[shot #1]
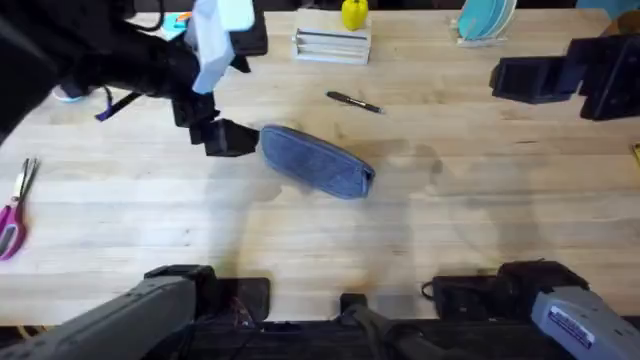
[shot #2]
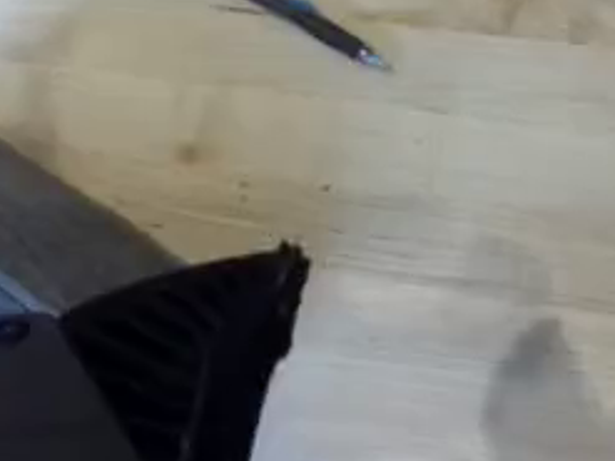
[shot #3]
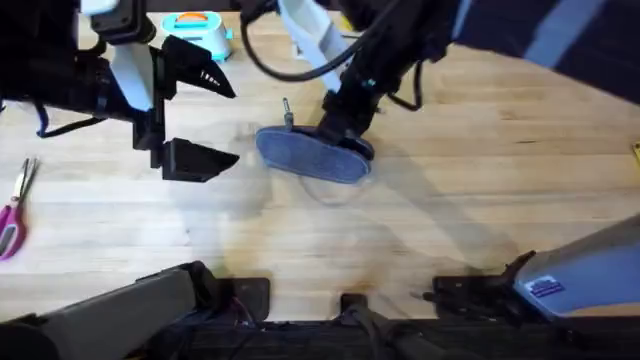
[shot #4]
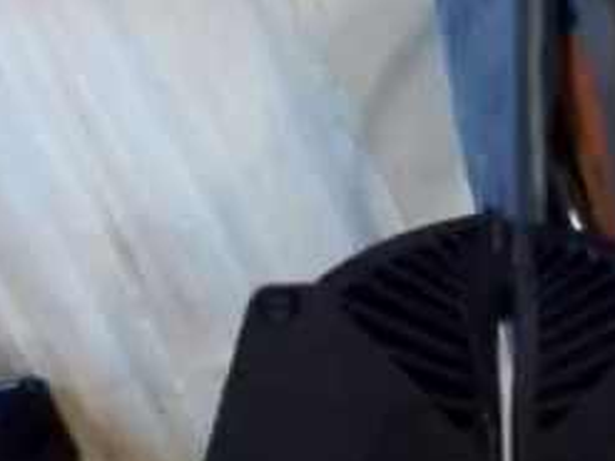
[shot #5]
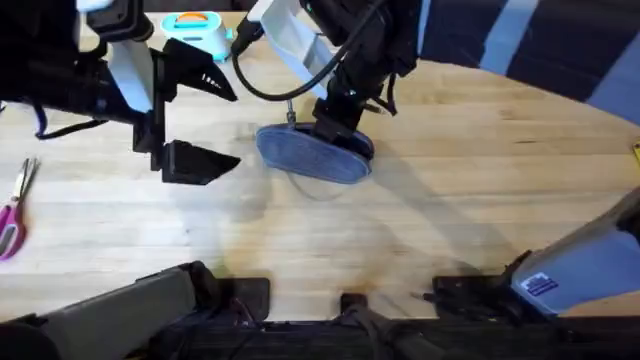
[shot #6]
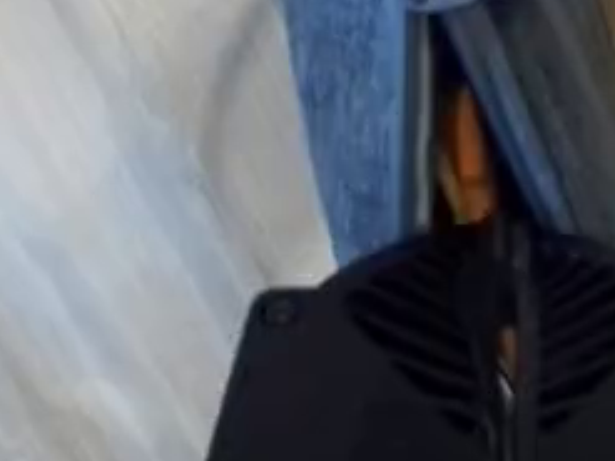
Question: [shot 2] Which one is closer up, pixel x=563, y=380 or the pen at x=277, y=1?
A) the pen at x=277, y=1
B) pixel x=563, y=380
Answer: B) pixel x=563, y=380

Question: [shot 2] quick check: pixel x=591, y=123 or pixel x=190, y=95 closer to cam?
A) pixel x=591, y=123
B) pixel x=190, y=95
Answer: A) pixel x=591, y=123

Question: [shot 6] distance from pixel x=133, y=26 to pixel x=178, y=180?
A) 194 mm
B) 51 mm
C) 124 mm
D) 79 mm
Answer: B) 51 mm

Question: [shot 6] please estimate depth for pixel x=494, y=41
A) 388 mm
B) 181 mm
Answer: B) 181 mm

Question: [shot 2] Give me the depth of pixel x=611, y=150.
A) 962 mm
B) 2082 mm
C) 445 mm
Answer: C) 445 mm

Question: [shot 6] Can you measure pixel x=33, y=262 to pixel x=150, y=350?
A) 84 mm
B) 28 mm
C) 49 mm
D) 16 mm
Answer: C) 49 mm

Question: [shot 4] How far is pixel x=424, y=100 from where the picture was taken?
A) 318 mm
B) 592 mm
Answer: A) 318 mm

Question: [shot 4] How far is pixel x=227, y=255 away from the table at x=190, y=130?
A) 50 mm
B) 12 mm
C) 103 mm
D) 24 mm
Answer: A) 50 mm

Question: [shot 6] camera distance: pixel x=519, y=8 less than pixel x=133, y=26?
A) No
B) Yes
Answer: B) Yes

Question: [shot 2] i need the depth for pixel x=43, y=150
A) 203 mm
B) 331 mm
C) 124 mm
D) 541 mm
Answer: D) 541 mm

